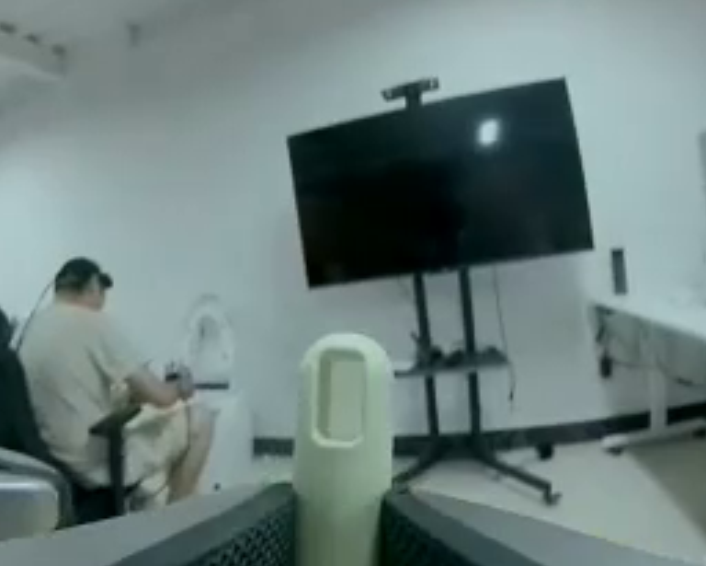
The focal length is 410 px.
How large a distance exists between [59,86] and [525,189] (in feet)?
17.072

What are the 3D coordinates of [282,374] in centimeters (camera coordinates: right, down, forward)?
(-60.0, 78.5, 347.3)

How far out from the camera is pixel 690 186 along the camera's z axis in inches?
110.22

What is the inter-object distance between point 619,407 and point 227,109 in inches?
165.79

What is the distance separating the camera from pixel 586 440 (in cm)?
291.6

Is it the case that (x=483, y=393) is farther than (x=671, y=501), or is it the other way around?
(x=483, y=393)

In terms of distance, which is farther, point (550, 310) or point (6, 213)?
point (6, 213)

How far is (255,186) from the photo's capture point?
3.548 metres

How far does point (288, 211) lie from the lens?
347.7 cm

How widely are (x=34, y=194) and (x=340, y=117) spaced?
12.484 ft

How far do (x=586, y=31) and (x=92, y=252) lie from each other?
5.141 meters

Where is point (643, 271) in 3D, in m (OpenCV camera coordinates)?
(2.251, -0.083, 2.886)

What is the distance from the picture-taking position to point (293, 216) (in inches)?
136.46

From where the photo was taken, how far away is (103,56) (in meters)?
3.932

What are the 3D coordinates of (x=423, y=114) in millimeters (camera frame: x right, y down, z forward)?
(475, -1117, 2638)

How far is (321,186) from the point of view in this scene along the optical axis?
2.857 m

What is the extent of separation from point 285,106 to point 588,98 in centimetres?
255.4

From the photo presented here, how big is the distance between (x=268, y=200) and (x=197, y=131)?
3.502 feet

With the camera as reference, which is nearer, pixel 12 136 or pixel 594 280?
pixel 594 280

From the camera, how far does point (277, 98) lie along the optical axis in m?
3.510

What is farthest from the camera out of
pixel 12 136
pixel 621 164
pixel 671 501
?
pixel 12 136

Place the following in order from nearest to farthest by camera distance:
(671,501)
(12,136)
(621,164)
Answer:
(671,501), (621,164), (12,136)

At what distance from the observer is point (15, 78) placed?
3.996m
